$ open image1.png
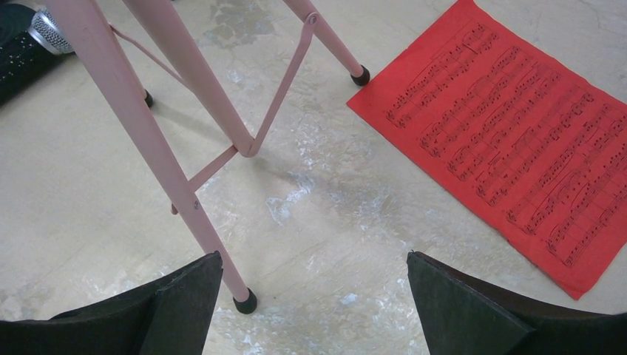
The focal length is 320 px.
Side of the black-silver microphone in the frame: left.
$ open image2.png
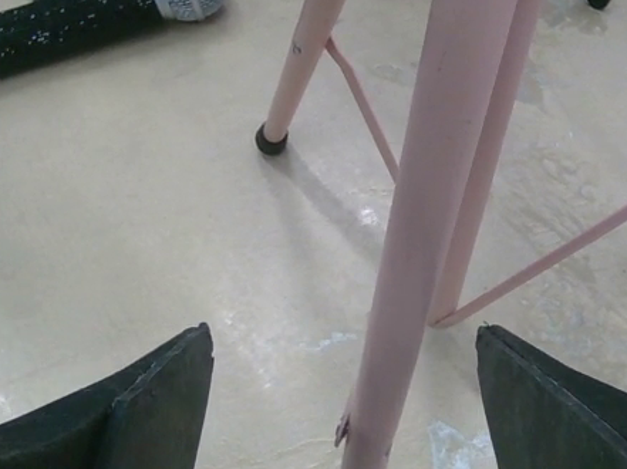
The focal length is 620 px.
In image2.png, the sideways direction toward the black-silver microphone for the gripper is left.
